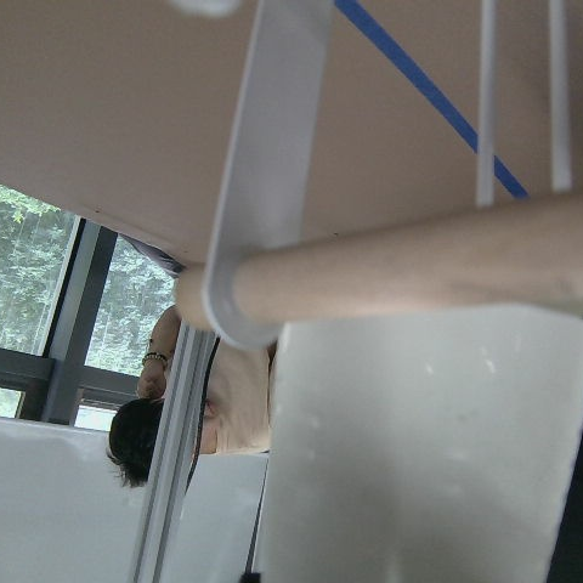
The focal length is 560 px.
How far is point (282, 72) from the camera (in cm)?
12.0
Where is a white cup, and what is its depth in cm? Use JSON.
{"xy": [422, 451], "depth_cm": 10.2}
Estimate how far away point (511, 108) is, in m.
0.312
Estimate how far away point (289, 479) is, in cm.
11.7
